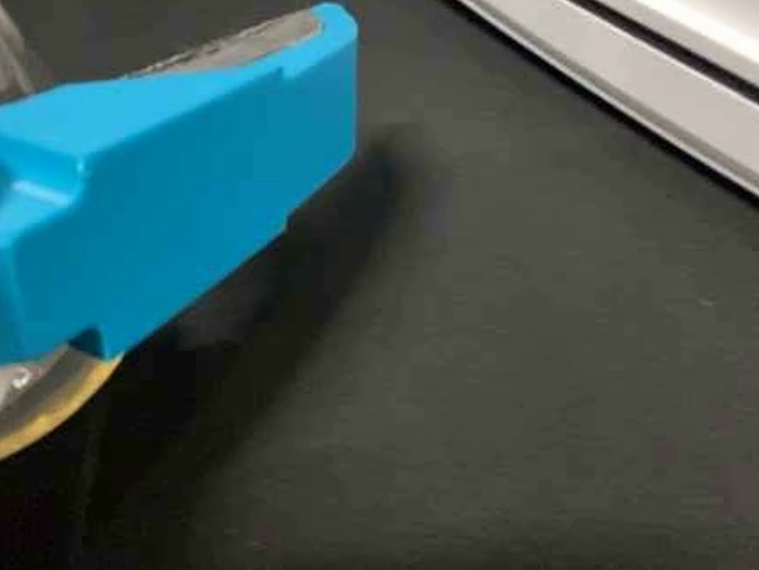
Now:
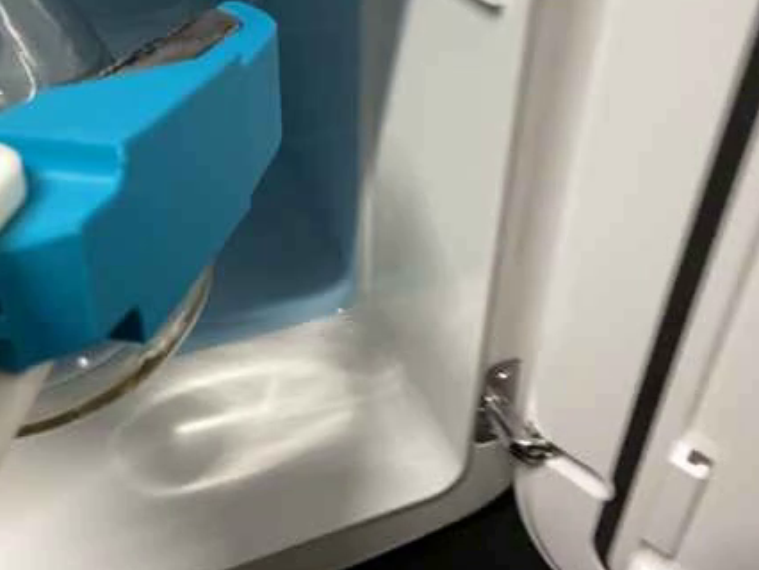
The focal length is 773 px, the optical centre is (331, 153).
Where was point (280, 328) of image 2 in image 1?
out of view
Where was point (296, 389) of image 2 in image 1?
out of view
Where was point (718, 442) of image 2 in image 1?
out of view
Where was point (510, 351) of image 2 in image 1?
out of view
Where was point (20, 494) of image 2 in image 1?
out of view
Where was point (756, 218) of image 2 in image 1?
out of view
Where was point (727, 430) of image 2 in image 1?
out of view
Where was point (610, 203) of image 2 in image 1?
out of view
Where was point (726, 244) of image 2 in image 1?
out of view
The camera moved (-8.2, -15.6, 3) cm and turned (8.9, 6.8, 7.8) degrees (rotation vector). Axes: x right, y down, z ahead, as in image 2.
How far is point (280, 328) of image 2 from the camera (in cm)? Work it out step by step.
Same point in image 1: out of view, so can't triangulate
Estimated depth ~ 29.5 cm
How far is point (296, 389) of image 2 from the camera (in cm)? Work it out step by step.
Same point in image 1: out of view, so can't triangulate
Estimated depth ~ 27.3 cm
